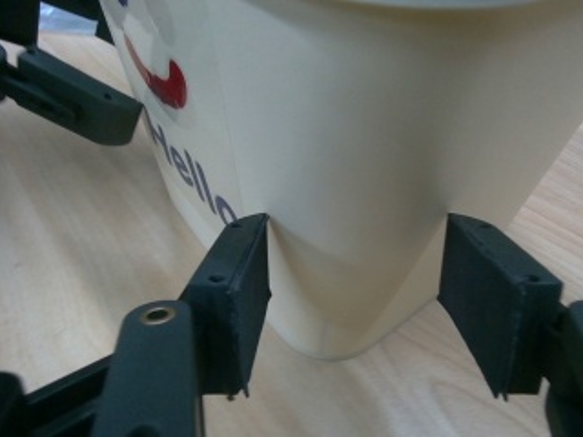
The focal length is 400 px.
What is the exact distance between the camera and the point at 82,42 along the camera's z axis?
326 millimetres

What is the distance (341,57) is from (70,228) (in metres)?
0.176

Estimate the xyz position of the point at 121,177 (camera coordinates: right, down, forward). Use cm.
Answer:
(-9.1, -2.2, 22.0)

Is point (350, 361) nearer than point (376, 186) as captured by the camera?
No

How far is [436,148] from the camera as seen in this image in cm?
9.1

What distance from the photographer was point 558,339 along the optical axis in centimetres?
6.3

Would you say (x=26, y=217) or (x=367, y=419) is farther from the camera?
(x=26, y=217)

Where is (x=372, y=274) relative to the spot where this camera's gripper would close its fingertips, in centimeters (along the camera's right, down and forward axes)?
(0.6, 1.0, 0.6)

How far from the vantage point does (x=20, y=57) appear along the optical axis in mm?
138

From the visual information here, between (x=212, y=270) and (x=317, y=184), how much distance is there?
1.09 inches

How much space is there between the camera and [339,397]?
142 mm

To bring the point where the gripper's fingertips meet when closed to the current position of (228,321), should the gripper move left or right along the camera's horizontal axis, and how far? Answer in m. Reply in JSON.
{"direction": "left", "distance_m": 0.029}

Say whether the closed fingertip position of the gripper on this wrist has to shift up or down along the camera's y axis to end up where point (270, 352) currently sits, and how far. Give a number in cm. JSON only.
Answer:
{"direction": "down", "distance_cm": 4.5}

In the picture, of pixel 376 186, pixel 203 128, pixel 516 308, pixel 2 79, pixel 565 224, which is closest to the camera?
pixel 516 308

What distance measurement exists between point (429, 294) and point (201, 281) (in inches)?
4.51

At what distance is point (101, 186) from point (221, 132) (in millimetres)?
140

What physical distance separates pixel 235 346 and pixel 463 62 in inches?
2.56

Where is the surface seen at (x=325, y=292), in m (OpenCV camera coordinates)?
(0.009, 0.020, 0.108)

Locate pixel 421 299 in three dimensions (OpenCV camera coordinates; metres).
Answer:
(0.053, 0.033, 0.156)

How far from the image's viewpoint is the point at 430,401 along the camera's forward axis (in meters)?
0.140

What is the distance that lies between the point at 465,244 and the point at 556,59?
0.048 metres

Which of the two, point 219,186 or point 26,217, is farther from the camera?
point 26,217

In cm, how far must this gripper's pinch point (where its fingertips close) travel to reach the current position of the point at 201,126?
5.6

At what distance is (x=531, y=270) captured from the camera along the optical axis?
70mm

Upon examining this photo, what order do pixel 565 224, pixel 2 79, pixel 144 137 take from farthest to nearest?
1. pixel 144 137
2. pixel 565 224
3. pixel 2 79

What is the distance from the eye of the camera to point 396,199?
9.9cm

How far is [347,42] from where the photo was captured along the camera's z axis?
2.42 inches
